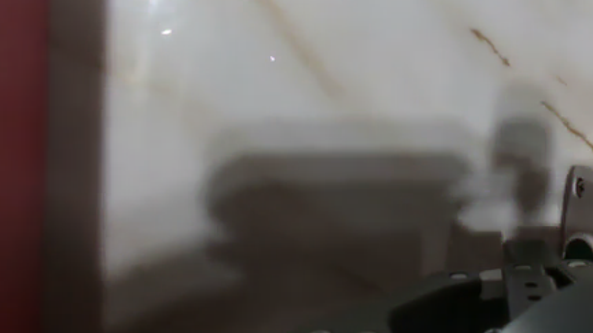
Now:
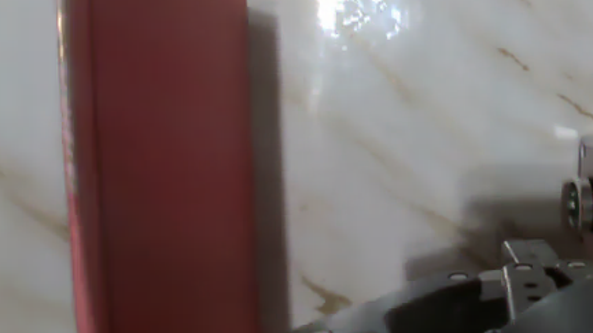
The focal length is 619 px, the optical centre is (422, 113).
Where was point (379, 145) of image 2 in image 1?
[277, 167]
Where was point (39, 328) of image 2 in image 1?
out of view
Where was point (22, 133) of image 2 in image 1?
out of view
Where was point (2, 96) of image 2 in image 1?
out of view
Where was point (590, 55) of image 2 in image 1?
[589, 51]
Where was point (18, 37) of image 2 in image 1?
out of view
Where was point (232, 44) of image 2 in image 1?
out of view
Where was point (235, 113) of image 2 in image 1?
[11, 100]
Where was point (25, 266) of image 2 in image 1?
out of view
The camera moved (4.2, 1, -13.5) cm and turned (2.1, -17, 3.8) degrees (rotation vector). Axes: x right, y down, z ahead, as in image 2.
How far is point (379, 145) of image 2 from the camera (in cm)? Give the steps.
Match in image 1: (277, 167)
Lens distortion: small
Without the rotation = (277, 167) rotated by (-2.1, 17, -3.8) degrees = (468, 192)
Disparity in x = 468 - 379 = 89 px
Pixels from centre = 468 - 422 = 46 px
Depth = (focal length * move right - pixels from centre * move ahead) / disparity = (619 * 4.2 - 46 * (-13.5)) / 89 = (2599.8 - (-621)) / 89 = 3220.8 / 89 = 36.2 cm
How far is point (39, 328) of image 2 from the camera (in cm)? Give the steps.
Match in image 1: out of view, so can't triangulate
Depth ≈ 36.3 cm
